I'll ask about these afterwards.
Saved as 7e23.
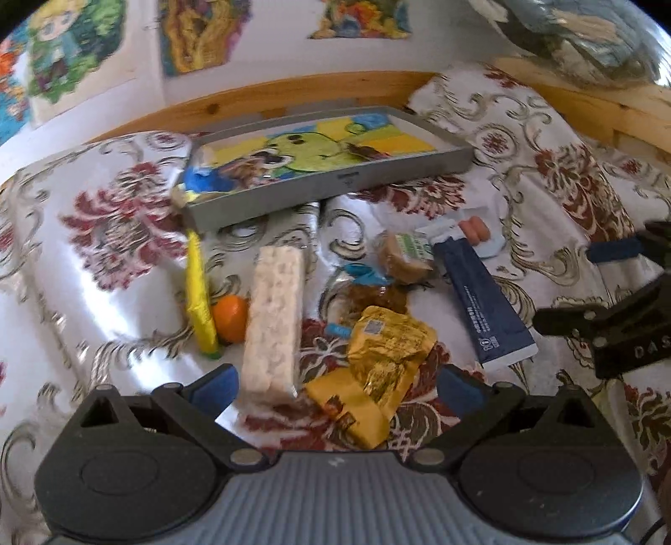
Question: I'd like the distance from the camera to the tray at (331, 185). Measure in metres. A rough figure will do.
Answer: approximately 0.32 m

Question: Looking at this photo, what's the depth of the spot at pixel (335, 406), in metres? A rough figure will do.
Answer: approximately 0.18 m

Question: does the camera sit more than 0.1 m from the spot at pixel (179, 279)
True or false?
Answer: true

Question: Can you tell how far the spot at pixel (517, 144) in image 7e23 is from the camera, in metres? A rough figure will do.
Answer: approximately 0.35 m

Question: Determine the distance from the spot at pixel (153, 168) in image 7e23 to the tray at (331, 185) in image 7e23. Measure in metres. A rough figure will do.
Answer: approximately 0.23 m

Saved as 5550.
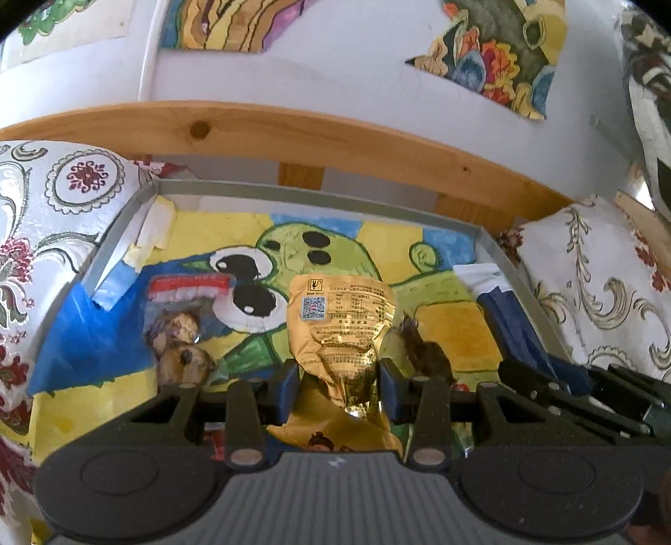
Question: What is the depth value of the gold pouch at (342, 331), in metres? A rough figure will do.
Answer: approximately 0.15 m

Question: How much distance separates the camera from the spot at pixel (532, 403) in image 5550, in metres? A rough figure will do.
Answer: approximately 0.08 m

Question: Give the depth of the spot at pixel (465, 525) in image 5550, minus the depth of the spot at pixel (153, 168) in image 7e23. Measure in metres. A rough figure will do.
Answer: -0.28 m

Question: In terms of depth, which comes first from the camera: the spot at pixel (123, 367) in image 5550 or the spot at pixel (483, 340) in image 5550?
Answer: the spot at pixel (123, 367) in image 5550

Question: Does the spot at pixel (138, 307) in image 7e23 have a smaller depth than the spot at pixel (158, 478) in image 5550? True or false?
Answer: false

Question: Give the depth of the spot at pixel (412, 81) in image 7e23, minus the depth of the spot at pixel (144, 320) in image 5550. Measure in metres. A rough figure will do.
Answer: 0.34 m

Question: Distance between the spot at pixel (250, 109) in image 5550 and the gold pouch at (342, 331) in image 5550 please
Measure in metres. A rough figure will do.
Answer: approximately 0.23 m

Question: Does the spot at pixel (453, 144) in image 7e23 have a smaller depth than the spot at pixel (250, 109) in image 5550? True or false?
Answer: false

